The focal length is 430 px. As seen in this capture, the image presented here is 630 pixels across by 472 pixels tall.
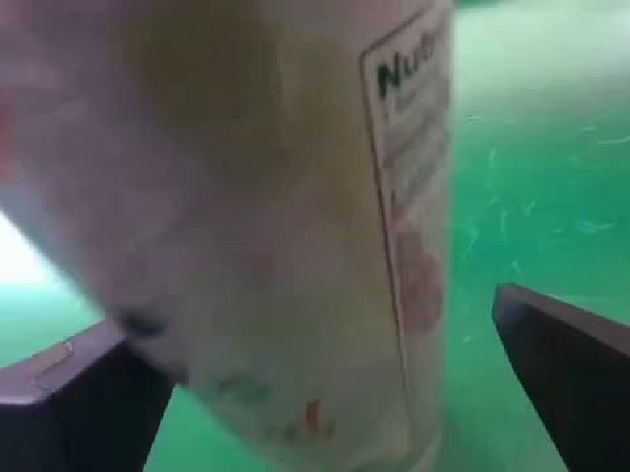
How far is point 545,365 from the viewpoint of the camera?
8.9 cm

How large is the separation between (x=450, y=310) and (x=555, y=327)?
8.3 cm

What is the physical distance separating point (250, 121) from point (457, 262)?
6.09 inches

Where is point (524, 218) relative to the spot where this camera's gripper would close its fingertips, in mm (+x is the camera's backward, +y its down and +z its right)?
(-80, -26, 83)

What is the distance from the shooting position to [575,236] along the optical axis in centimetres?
17.7

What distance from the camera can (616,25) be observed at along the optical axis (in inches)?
10.96

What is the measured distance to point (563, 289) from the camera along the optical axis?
163 millimetres

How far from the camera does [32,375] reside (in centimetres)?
6.2

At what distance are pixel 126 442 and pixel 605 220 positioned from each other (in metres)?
0.192

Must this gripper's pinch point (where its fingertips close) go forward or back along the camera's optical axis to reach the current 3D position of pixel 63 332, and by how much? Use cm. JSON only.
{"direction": "forward", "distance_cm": 9.3}

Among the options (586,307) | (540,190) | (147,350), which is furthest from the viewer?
(540,190)

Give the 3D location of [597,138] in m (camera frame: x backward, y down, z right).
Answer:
(-0.212, -0.049, 0.142)

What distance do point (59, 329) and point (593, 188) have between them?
10.17 inches

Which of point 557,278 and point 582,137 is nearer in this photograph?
point 557,278

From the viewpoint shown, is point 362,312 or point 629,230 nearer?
point 362,312

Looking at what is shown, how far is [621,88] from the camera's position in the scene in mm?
234

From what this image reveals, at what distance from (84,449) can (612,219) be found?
0.658ft

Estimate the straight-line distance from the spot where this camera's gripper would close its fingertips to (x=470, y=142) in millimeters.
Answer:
161

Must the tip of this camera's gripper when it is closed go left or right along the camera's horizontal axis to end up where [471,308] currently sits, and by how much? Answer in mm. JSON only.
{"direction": "right", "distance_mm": 51}

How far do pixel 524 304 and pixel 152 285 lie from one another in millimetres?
78

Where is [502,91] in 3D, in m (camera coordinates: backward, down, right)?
(-0.261, -0.089, 0.115)

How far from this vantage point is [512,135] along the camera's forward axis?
22.9cm

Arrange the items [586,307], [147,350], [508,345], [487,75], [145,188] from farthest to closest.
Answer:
[487,75]
[586,307]
[508,345]
[147,350]
[145,188]

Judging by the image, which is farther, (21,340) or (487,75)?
(487,75)

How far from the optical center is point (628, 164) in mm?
196

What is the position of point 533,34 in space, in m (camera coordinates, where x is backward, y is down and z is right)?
(-0.297, -0.142, 0.154)

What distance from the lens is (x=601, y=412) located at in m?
0.074
